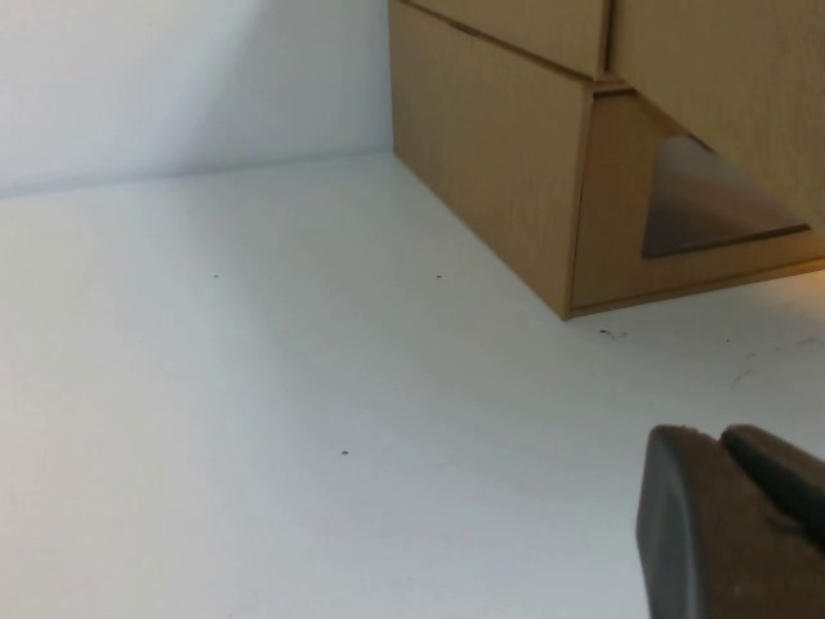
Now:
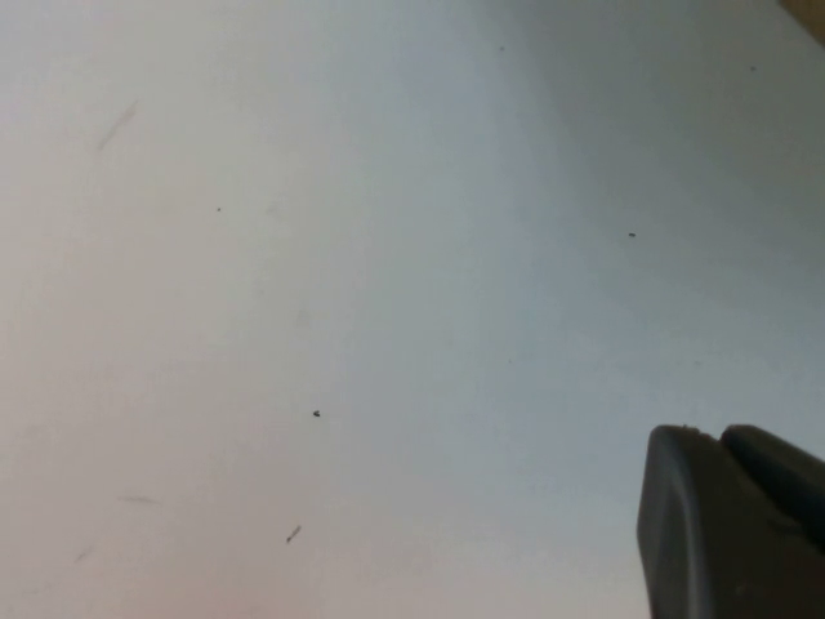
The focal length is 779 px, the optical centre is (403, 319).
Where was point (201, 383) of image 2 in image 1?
out of view
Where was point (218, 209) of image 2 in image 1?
out of view
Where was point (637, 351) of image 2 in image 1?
[334, 577]
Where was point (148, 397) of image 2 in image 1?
out of view
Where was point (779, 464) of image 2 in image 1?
on the gripper
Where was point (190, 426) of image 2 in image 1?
out of view
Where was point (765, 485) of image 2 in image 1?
on the gripper
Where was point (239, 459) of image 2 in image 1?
out of view
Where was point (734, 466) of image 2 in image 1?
on the gripper
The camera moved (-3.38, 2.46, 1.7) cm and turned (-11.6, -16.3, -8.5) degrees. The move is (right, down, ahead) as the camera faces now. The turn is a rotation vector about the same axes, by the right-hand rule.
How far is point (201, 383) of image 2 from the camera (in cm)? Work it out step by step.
In image 1: out of view, so can't triangulate
Estimated depth ≈ 28.5 cm
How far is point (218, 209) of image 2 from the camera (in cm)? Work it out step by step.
In image 1: out of view, so can't triangulate
Estimated depth ≈ 31.8 cm
